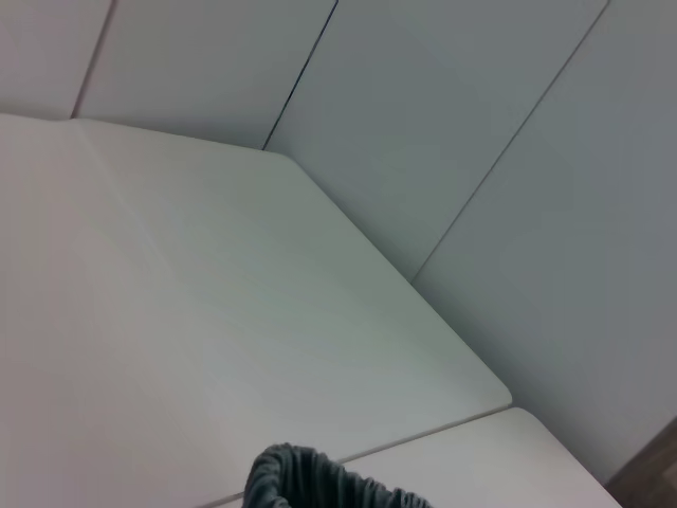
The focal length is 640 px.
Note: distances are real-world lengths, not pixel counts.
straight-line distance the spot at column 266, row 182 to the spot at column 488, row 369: 17.4 inches
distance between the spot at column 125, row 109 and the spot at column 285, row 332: 17.1 inches
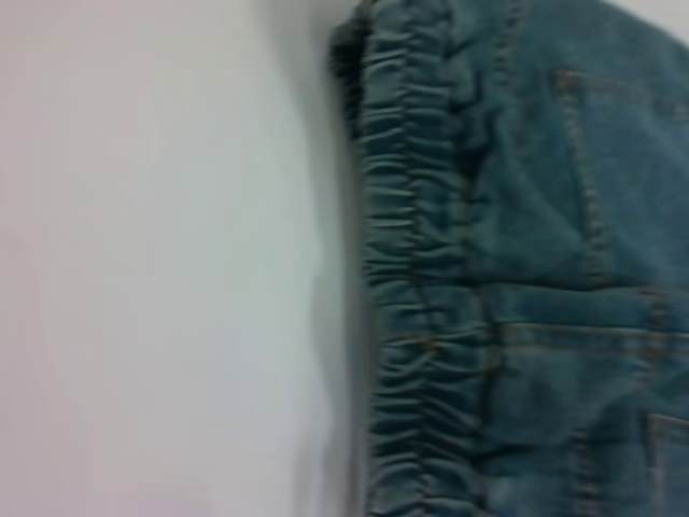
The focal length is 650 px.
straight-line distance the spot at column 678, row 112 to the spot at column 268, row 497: 12.0 inches
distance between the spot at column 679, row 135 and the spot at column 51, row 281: 12.8 inches
